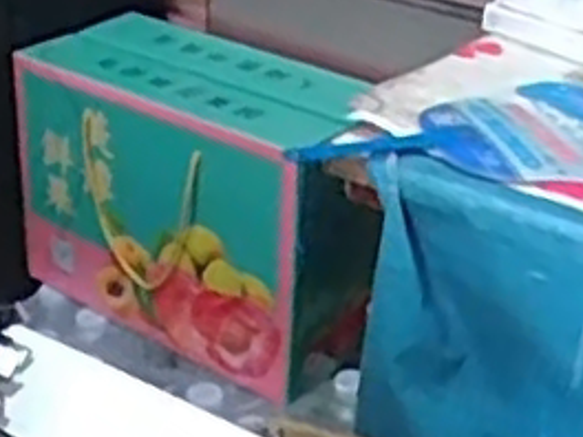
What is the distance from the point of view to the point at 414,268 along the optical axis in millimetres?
810

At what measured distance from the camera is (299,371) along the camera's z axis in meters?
1.12

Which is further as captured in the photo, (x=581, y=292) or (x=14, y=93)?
(x=14, y=93)

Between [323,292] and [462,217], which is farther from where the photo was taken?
[323,292]

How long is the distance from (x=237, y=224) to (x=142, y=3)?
0.951 ft

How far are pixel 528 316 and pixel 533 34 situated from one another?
260mm

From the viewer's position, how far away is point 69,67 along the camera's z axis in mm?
1078

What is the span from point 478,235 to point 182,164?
0.34 metres

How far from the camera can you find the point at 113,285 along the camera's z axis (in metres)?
1.13

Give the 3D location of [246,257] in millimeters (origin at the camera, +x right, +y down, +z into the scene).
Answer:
(-37, 32, 1022)

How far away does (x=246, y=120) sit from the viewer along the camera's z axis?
1011 millimetres

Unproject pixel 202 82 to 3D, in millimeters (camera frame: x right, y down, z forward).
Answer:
(-76, -116, 1058)

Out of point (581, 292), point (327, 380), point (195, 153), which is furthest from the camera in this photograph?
point (327, 380)

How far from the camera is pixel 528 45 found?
3.106 feet

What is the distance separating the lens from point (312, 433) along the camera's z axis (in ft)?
2.89

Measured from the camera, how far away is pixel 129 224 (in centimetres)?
108.8

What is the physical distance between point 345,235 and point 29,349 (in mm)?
424

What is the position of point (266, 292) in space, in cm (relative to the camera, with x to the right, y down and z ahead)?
(-2.1, 6.0, 102.2)

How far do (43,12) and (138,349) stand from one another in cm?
32.1

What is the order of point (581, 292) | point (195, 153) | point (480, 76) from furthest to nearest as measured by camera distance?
point (195, 153)
point (480, 76)
point (581, 292)

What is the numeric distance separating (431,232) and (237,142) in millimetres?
249

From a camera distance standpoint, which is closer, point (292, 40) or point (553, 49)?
point (553, 49)

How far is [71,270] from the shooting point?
1165 mm
